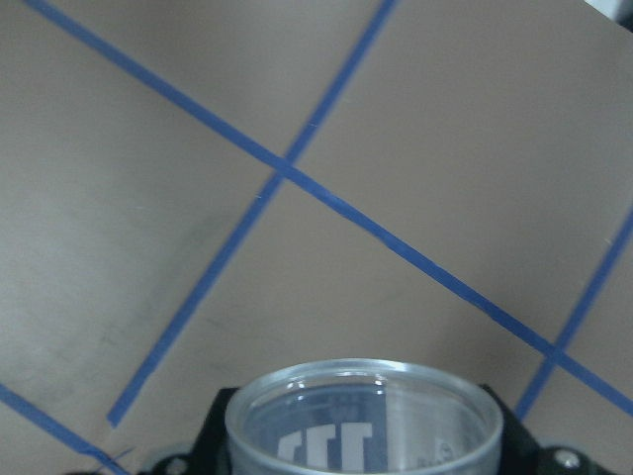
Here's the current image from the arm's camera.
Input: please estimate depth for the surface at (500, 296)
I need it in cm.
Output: Depth: 33.6cm.
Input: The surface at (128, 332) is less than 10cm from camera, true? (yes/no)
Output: no
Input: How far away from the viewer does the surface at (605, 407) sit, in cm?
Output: It's 33.7cm away.
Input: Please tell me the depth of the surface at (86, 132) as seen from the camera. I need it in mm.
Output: Depth: 323mm.
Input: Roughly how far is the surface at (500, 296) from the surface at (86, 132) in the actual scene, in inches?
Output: About 12.6in.
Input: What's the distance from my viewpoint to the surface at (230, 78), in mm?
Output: 331mm.
